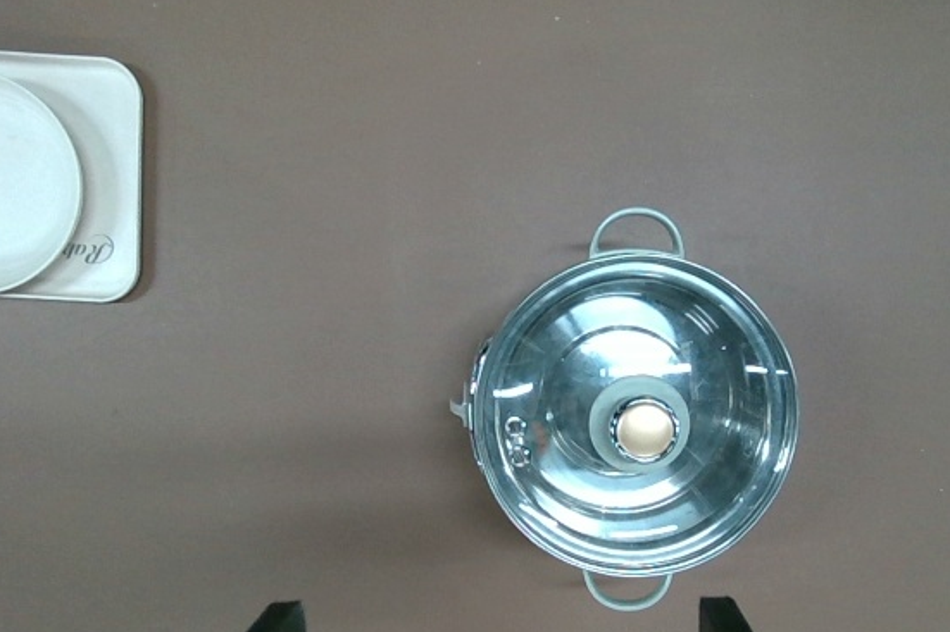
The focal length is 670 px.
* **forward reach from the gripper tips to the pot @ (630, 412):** 0.286 m.
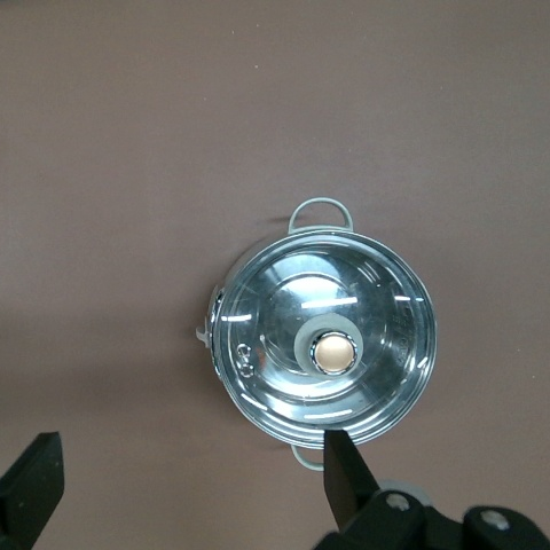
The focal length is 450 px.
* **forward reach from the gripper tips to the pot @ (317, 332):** 0.278 m.
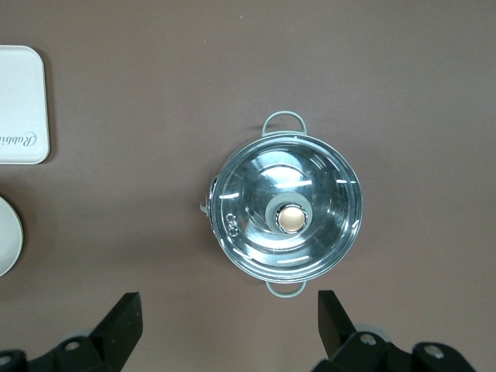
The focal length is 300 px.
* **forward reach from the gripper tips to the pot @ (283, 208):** 0.269 m.
